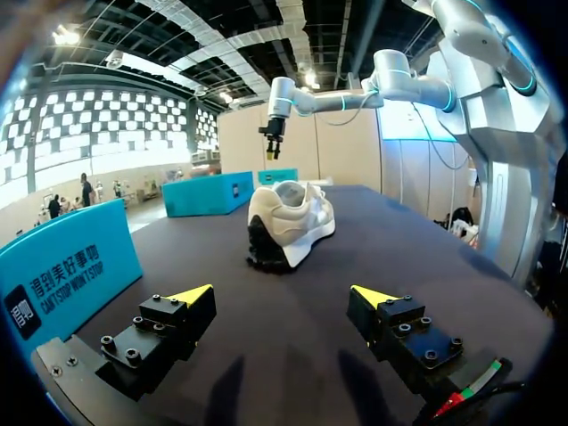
the depth at the shoe at (289,223)?
approximately 27.3 cm
Is point (126,200) nearer the camera than point (210,282), or is it the reverse?
point (210,282)
Give me the direct distance from point (161,115) to the shoe at (289,223).
approximately 797.1 cm
How far into the scene is point (161,115), counting from the camera?
approximately 544.2 cm
Estimate the camera's range to point (187,87).
approximately 548.4 cm
How far is point (126,200) away from point (210,282)?
approximately 662.3 cm
